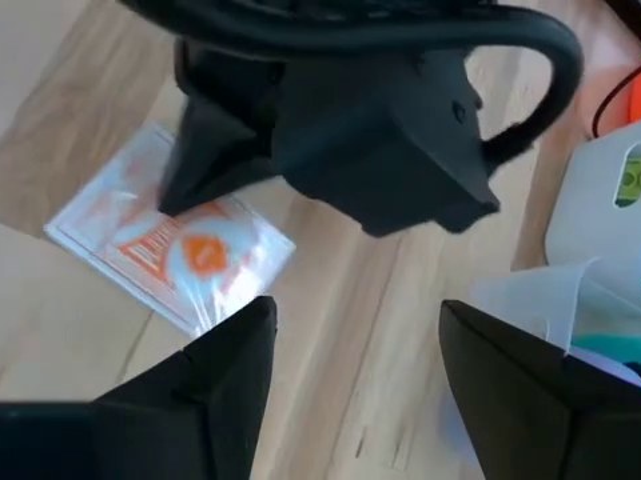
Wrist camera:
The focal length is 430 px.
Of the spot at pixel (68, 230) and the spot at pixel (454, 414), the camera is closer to the spot at pixel (68, 230).
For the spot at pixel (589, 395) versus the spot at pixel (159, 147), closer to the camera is the spot at pixel (589, 395).
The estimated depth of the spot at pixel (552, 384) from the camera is 0.064 m.
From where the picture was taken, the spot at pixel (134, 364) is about 0.202 m away.
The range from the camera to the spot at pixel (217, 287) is 0.223 m.
